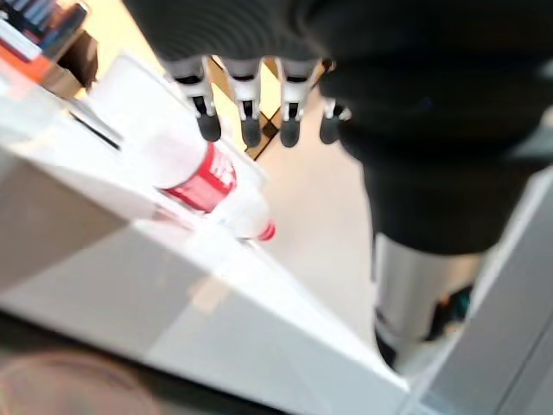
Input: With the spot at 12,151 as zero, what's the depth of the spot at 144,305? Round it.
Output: 3 cm more distance.
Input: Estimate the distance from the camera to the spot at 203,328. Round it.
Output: The camera is 11 cm from the spot at 203,328.
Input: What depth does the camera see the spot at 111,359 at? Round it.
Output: Depth: 11 cm.
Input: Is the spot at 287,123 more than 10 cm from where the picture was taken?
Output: yes
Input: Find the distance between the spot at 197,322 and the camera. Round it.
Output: The depth is 11 cm.
